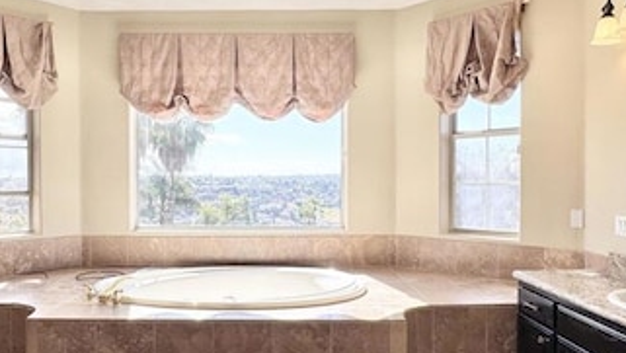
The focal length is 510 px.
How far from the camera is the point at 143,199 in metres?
4.02

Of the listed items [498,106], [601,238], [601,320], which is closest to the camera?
[601,320]

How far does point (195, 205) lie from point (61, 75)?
4.66 feet

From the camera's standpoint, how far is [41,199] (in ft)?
12.0

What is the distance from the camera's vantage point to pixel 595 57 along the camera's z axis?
3.10 m

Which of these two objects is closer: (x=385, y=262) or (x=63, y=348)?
(x=63, y=348)

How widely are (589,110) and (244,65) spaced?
2.32m

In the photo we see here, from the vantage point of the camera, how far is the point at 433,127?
3873 millimetres

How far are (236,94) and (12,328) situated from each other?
218 centimetres

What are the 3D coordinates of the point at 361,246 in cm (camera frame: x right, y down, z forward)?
(37, 55, 403)

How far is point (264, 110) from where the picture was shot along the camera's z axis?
3.93m

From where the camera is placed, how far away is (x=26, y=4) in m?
3.59

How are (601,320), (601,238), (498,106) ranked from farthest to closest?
(498,106), (601,238), (601,320)

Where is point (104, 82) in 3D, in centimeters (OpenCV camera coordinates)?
(-163, -73, 390)

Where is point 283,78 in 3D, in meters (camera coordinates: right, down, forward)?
(-0.24, -0.74, 3.92)

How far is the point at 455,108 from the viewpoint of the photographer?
3705 mm

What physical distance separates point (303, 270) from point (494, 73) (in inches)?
73.4

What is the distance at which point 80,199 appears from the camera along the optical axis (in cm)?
389

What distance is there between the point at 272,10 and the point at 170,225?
6.08 feet

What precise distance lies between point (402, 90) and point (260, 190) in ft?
4.43

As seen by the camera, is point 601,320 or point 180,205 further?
point 180,205

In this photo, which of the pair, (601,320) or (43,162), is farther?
(43,162)

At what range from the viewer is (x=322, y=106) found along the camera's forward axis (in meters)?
3.95
